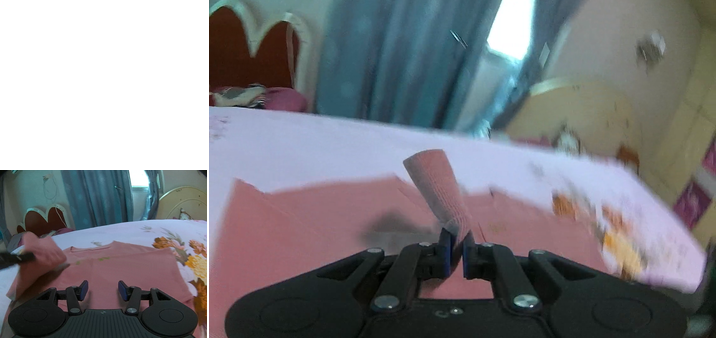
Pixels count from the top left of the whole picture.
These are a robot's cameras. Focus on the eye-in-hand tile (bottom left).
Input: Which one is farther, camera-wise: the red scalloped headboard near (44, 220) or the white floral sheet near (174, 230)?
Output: The red scalloped headboard
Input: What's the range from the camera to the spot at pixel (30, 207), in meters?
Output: Approximately 1.124 meters
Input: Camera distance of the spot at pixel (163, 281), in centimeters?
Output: Approximately 17.9 centimeters
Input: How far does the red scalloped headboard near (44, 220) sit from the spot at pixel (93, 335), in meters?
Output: Approximately 1.684 meters
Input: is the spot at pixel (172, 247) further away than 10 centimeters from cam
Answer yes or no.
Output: Yes
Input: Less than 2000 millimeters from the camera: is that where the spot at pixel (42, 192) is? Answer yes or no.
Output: Yes
